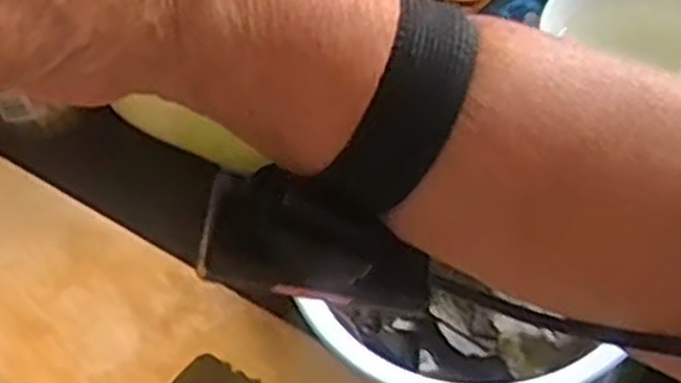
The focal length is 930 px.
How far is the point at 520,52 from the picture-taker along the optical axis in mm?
233

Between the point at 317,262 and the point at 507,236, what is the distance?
6.6 cm

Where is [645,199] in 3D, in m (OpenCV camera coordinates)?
(0.076, 0.002, 0.228)

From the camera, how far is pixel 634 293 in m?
0.24

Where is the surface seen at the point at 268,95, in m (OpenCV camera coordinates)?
(-0.017, -0.023, 0.231)

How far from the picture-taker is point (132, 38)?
0.22 meters

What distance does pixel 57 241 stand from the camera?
64.4 centimetres

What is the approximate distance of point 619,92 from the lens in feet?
0.76

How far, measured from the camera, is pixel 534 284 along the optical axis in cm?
25.6

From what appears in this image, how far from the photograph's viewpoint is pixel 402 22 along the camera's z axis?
0.754 ft

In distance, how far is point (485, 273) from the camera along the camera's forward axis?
0.852 feet

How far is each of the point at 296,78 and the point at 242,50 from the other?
0.047ft

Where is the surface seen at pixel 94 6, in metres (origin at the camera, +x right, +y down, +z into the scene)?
(-0.055, -0.041, 0.212)

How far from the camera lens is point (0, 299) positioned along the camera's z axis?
61.7 centimetres
